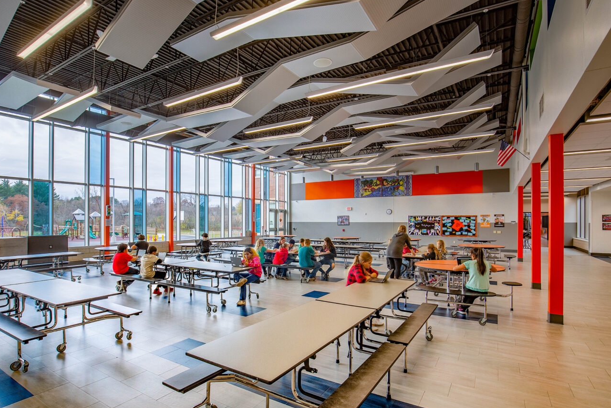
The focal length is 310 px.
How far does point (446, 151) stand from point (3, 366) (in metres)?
15.6

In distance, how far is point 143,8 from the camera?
4.61 metres

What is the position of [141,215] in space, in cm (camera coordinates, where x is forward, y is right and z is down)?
(1286, -700, 48)

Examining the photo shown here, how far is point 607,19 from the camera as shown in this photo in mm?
2497

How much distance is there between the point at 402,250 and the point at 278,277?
3812 millimetres

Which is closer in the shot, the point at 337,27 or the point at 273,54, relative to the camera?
the point at 337,27

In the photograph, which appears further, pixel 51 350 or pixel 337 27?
pixel 337 27

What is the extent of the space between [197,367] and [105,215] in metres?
11.4

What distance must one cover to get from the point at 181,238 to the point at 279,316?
1298 cm

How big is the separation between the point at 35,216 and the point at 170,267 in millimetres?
5951

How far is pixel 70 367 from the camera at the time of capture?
11.0ft

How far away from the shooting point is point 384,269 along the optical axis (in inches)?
410

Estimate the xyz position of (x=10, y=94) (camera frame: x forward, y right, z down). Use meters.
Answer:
(7.59, -7.51, -2.79)

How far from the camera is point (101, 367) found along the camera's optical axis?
339cm

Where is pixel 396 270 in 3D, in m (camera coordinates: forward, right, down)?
(7.40, 2.14, 1.58)

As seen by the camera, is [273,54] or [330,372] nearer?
[330,372]

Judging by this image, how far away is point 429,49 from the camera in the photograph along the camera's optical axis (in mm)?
7394

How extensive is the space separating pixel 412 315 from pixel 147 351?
3.44 m

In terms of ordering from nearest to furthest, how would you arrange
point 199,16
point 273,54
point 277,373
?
point 277,373 < point 199,16 < point 273,54

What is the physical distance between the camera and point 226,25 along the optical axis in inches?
168

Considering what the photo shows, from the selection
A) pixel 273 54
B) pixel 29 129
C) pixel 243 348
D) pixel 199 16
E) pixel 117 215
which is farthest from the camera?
pixel 117 215

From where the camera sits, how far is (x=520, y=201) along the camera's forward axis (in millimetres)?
13498

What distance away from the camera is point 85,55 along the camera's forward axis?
7012 millimetres
